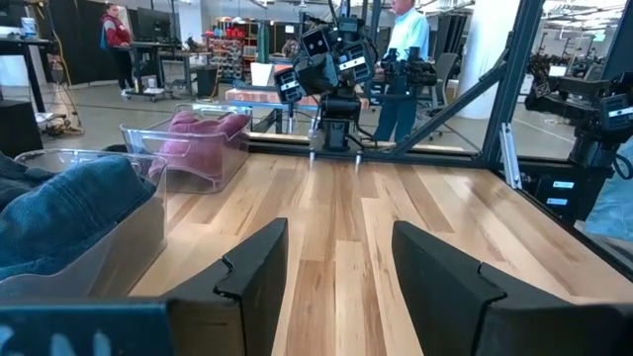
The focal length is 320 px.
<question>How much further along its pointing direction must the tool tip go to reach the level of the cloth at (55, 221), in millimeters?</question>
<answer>123</answer>
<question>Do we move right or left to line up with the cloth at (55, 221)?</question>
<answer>left</answer>
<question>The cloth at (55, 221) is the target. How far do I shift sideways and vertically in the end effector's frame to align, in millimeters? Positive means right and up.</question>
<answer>(-214, -57)</answer>
